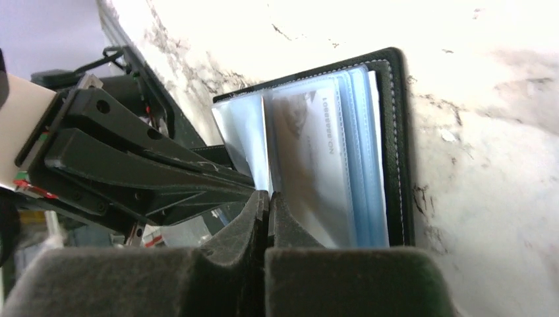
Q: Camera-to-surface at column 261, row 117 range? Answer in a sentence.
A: As far as I can tell, the surface at column 261, row 117 is 17.2 cm from the camera.
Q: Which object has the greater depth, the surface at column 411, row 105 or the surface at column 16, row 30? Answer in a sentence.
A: Of the surface at column 411, row 105 and the surface at column 16, row 30, the more distant from the viewpoint is the surface at column 16, row 30.
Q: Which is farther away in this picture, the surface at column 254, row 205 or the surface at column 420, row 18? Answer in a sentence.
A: Measured from the camera, the farther of the surface at column 254, row 205 and the surface at column 420, row 18 is the surface at column 254, row 205.
